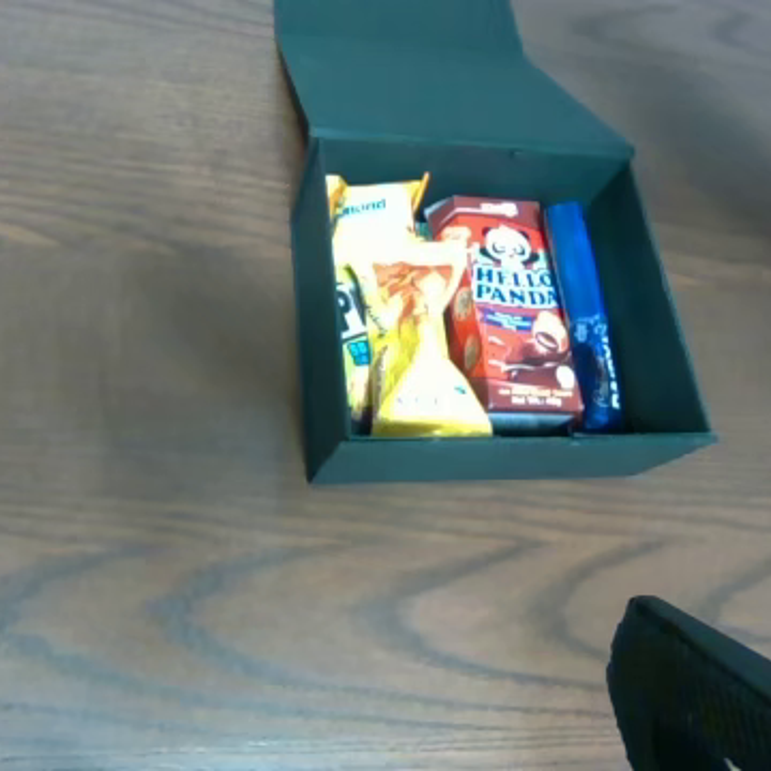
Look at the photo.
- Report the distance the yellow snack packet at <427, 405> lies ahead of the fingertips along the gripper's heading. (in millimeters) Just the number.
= 247
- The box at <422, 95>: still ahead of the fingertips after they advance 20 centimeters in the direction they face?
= Yes
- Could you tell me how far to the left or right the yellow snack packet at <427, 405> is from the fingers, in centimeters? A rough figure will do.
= 7 right
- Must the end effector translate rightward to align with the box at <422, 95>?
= Yes
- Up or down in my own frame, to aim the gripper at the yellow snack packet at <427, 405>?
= down
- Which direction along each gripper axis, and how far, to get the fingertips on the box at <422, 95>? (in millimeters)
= 87 right, 44 up and 417 forward
